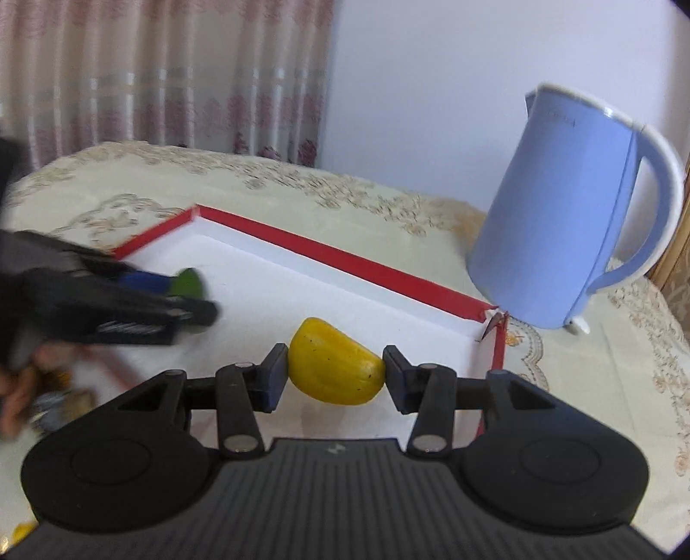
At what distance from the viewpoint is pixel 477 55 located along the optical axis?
27.61 inches

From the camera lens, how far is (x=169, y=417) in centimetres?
6.2

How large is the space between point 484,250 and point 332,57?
110.4 cm

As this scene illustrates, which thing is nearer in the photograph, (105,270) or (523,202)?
(105,270)

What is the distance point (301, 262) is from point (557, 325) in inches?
10.78

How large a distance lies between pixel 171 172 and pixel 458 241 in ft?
1.518

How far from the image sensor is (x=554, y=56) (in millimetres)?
539

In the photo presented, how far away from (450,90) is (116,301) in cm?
100.5

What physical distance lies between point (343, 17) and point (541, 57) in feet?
2.429

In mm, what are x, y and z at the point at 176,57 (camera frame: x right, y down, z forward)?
(-496, -673, 734)

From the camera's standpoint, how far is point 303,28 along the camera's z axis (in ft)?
3.089

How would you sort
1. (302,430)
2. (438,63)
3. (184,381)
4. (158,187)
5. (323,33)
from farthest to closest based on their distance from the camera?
(323,33)
(438,63)
(158,187)
(302,430)
(184,381)

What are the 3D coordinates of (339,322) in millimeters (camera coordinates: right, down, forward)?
(2, 37, 252)

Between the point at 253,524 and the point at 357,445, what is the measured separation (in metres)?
0.027

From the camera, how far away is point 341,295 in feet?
0.908

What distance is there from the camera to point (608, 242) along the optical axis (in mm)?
221

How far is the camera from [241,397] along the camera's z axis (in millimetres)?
75

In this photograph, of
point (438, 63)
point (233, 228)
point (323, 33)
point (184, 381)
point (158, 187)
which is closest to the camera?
point (184, 381)

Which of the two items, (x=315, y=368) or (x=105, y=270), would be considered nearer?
(x=315, y=368)

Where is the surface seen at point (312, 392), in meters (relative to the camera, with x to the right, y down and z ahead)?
(-0.010, 0.049, 0.127)

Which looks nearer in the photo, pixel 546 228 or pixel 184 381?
pixel 184 381

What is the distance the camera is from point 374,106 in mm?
1027

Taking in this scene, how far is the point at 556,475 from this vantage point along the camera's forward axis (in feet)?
0.129
